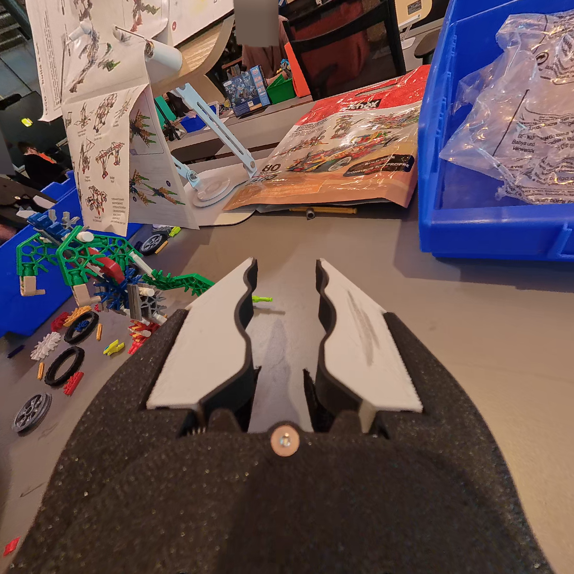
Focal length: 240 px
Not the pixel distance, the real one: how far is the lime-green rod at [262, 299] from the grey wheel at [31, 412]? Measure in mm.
I get 272 mm.
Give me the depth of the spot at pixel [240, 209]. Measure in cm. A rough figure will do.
Depth: 34 cm.
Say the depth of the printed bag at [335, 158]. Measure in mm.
Estimated at 325 mm.
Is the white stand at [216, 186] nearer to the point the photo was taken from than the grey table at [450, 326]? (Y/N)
N
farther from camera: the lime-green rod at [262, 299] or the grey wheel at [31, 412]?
It would be the grey wheel.
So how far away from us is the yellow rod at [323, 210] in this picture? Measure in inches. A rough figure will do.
The camera is 11 in from the yellow rod at [323, 210].
